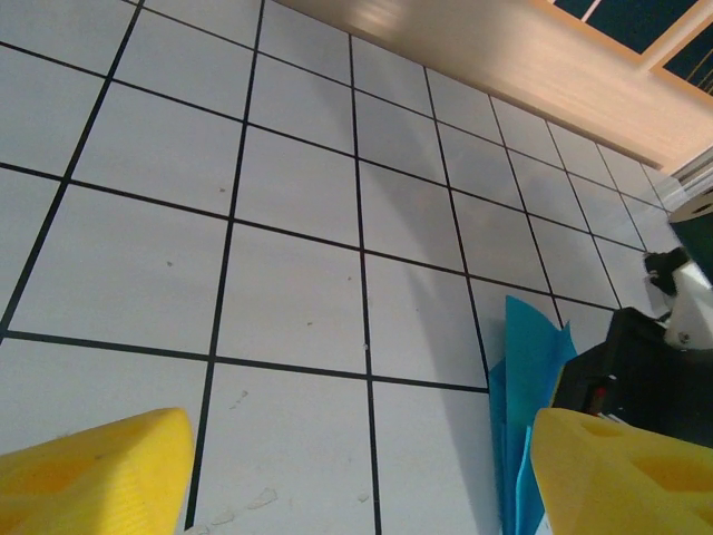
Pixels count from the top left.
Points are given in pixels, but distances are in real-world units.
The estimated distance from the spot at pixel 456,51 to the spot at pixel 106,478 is 60 centimeters.
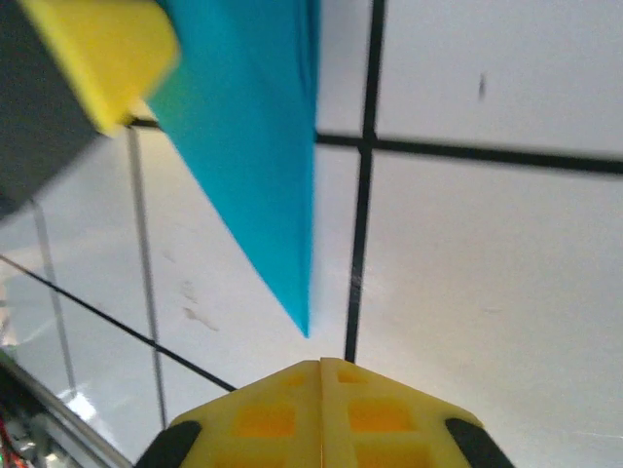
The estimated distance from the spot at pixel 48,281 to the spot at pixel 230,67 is 20 centimeters.
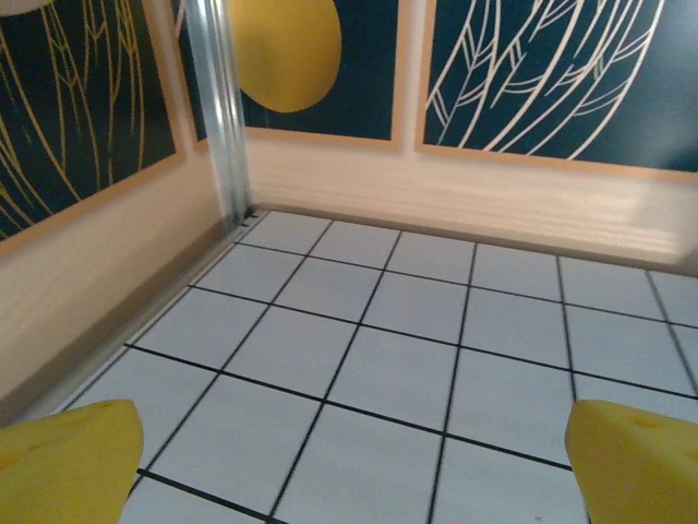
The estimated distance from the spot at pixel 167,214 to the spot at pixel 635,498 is 56 centimeters.
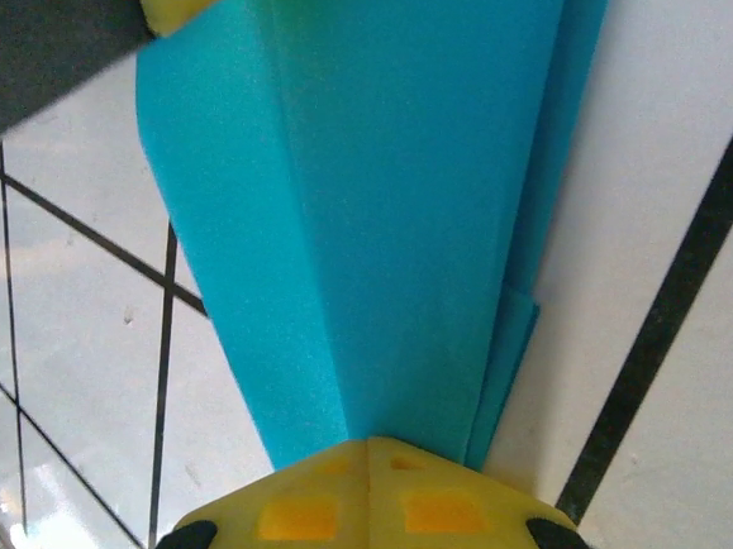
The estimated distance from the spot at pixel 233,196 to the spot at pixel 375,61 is 4 centimeters.
